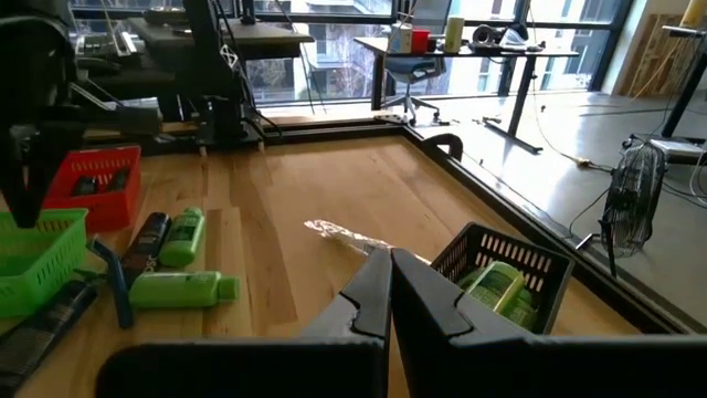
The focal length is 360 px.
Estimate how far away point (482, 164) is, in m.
2.785
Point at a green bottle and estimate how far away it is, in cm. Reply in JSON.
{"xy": [178, 253], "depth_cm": 39.0}
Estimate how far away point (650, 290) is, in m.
1.620
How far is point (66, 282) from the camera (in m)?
0.366
